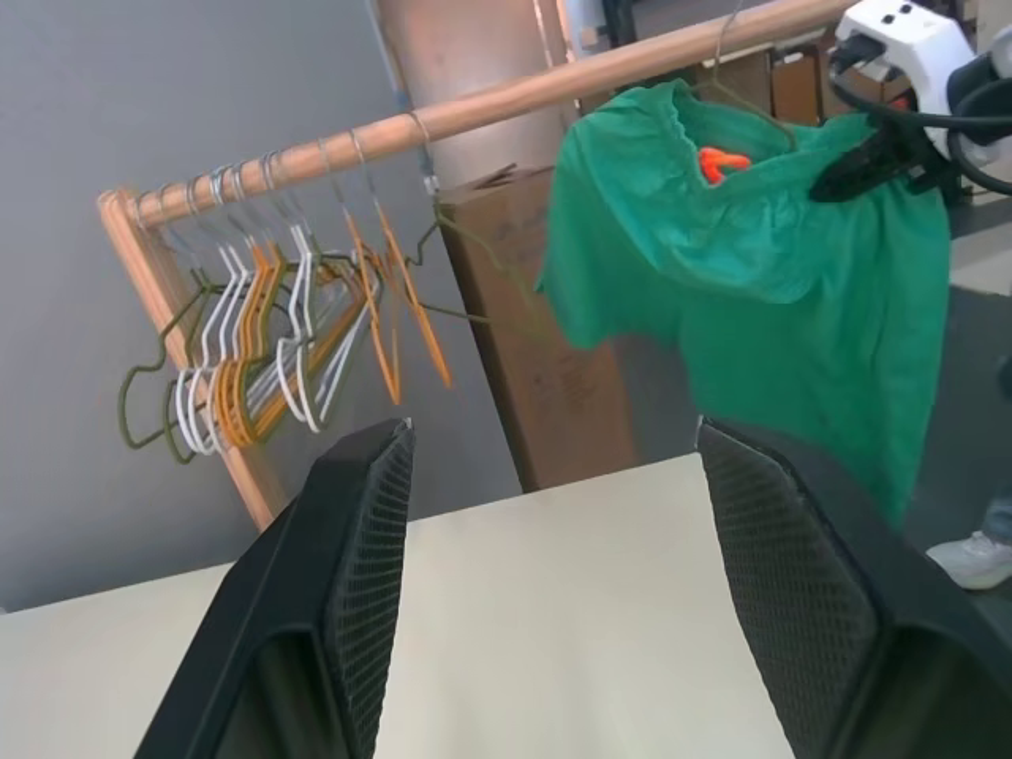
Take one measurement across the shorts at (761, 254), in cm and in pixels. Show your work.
Actual size ≈ 31.7 cm
Edges: (563, 143), (942, 356)
Size in the image = √((942 − 563)² + (356 − 143)²) = 435 px
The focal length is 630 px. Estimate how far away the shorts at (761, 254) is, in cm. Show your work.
Distance = focal length × actual size ÷ size in the image = 630 × 31.7 ÷ 435 = 45.9 cm
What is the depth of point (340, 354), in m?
0.504
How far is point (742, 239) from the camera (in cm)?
46.0
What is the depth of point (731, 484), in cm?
9.2
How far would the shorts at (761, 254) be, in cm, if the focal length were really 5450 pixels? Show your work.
Distance = focal length × actual size ÷ size in the image = 5450 × 31.7 ÷ 435 = 397.2 cm
